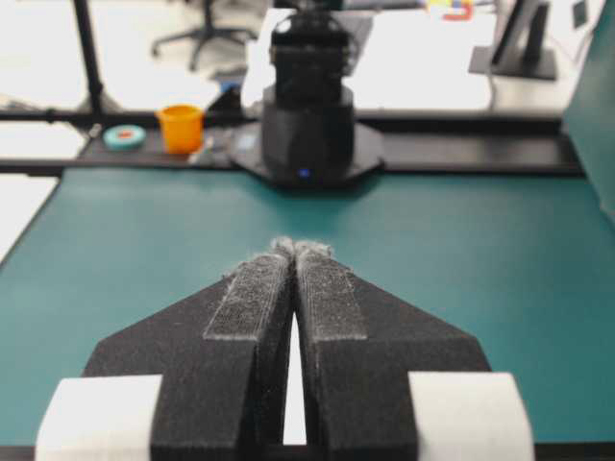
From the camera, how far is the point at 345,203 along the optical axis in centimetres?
73.9

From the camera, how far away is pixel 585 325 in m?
0.561

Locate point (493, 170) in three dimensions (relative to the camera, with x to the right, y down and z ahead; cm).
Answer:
(24.6, -9.0, 81.0)

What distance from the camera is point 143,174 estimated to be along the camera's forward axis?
794 mm

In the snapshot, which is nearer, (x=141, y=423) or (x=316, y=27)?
(x=141, y=423)

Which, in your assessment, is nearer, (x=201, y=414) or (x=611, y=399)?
(x=201, y=414)

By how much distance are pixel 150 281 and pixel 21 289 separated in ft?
0.394

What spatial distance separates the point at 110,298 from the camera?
0.585 meters

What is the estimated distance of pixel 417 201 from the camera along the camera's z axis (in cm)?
74.8

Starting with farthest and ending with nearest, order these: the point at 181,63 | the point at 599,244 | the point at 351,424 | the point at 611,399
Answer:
the point at 181,63 → the point at 599,244 → the point at 611,399 → the point at 351,424

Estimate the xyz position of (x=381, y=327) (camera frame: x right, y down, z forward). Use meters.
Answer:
(0.012, 0.013, 0.093)

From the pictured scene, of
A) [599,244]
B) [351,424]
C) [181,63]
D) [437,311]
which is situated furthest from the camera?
[181,63]

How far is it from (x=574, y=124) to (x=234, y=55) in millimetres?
2085

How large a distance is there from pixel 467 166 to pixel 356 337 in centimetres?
76.0

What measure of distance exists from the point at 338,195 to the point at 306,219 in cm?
6.9

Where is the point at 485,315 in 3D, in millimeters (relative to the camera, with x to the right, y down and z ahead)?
(166, 69, 570)

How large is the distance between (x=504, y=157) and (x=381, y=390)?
82.9cm

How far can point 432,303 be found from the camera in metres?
0.582

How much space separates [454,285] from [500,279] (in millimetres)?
49

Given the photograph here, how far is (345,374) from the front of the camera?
79 millimetres

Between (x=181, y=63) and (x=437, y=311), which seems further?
(x=181, y=63)

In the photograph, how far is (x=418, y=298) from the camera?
590mm

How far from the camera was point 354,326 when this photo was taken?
0.094m
